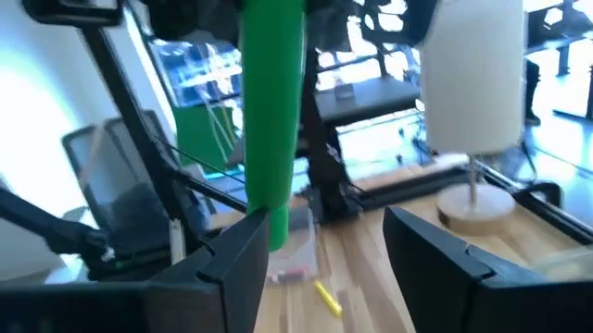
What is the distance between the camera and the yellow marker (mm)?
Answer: About 499 millimetres from the camera.
